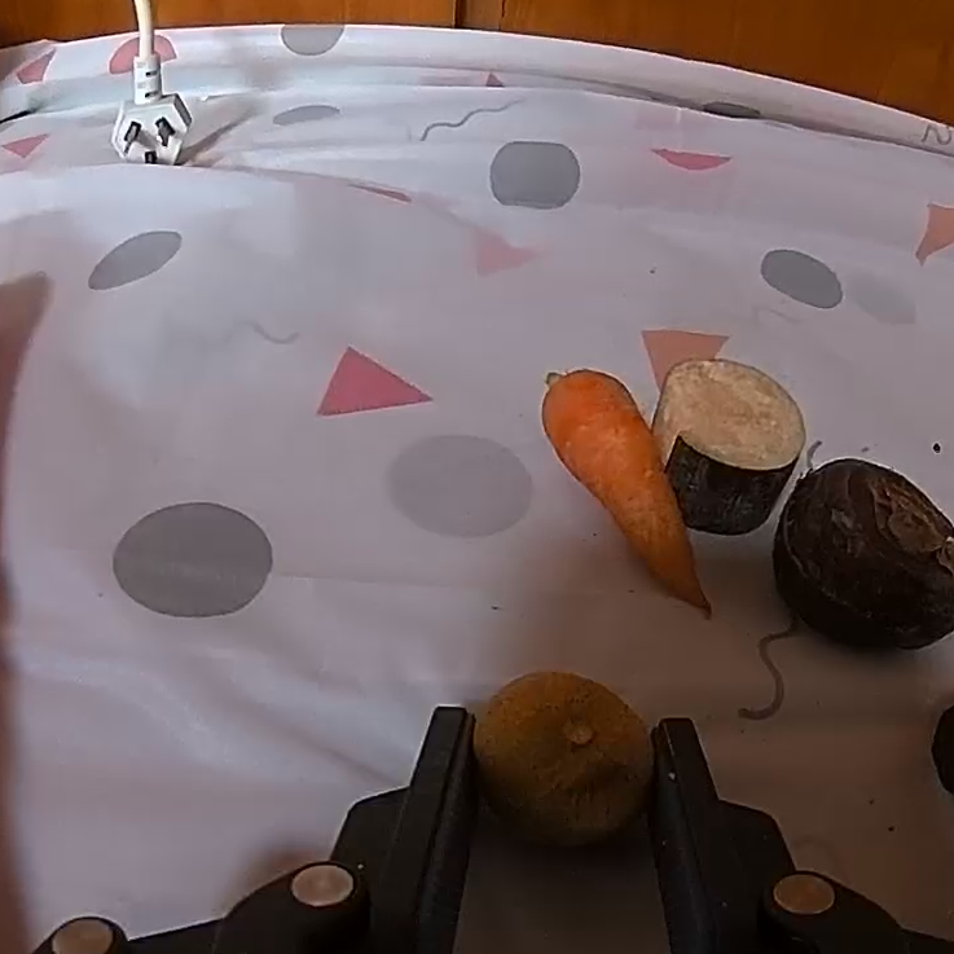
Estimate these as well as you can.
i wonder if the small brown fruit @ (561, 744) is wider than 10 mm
Yes
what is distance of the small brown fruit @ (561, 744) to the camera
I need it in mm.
106
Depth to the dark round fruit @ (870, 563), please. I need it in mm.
141
